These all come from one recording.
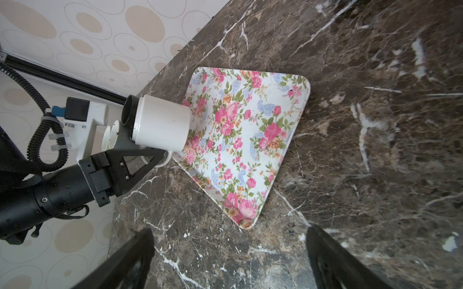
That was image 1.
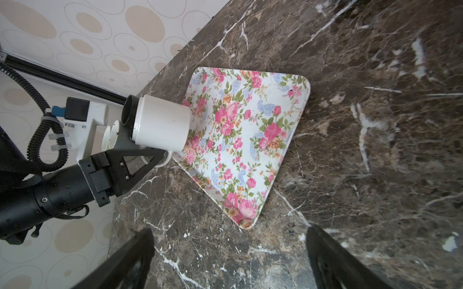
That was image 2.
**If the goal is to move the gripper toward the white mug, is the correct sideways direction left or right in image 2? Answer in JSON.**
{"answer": "left"}

